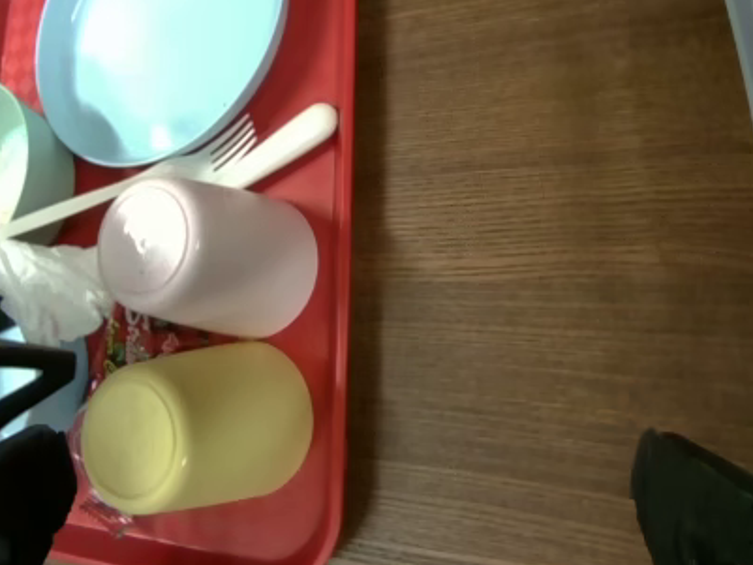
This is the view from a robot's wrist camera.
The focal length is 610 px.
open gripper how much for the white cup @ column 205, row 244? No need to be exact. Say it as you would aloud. Six centimetres
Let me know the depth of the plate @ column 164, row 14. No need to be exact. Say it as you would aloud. Thirty-eight centimetres
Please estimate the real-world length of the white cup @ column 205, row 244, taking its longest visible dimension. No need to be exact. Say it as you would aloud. Ten centimetres
